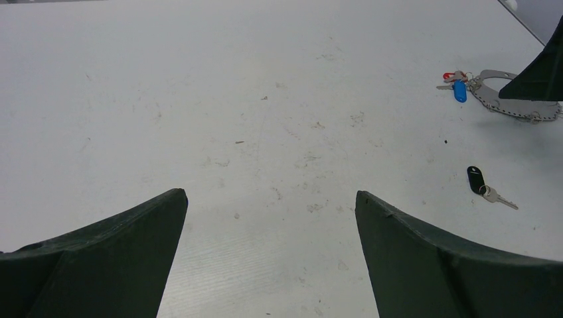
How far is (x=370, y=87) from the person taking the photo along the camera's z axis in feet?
1.638

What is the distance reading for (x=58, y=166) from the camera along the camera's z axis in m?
0.362

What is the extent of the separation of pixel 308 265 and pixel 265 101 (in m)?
0.255

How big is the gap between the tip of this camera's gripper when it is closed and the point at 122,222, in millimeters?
72

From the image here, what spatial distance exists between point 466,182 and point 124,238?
1.545 feet

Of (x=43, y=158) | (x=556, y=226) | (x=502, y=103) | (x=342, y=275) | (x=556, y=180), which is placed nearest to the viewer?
(x=342, y=275)

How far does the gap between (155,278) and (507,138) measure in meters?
0.577

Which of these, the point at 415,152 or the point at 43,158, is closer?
the point at 43,158

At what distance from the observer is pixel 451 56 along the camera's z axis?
0.572 metres

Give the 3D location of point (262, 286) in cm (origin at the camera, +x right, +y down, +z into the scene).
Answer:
(-2.0, 14.0, 32.4)

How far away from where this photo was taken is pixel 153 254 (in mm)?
112

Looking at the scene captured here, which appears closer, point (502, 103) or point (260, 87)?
point (260, 87)

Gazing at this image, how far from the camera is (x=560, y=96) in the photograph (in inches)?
13.78

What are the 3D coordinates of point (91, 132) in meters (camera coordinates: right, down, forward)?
(-0.258, -0.041, 0.391)

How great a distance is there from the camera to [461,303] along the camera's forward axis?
62 millimetres

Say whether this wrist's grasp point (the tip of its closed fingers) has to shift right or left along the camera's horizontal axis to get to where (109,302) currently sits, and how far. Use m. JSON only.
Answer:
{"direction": "left", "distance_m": 0.045}

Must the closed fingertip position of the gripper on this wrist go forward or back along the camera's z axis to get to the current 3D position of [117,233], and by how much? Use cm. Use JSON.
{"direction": "back", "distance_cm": 6.2}

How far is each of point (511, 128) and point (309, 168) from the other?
0.378m

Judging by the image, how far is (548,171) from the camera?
456 mm

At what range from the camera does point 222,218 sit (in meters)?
0.356

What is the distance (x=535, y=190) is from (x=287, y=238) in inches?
15.56

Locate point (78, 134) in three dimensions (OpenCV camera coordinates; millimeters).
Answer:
(-274, -38, 387)

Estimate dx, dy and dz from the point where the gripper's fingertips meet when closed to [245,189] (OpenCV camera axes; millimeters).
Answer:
(-40, 19, 229)

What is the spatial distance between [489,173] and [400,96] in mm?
184

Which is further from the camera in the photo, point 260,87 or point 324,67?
point 324,67

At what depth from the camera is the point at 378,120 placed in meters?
0.464

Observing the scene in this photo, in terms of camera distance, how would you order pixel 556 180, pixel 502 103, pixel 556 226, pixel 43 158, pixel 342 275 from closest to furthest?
pixel 342 275, pixel 43 158, pixel 556 226, pixel 556 180, pixel 502 103
